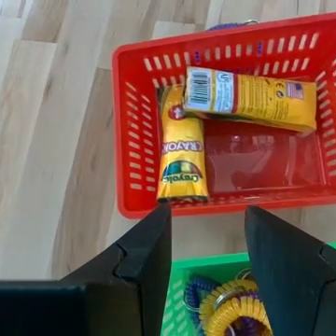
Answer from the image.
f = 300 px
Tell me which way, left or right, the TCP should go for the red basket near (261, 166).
Right, I think.
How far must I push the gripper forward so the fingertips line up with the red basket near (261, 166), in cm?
Around 11.7 cm to go.
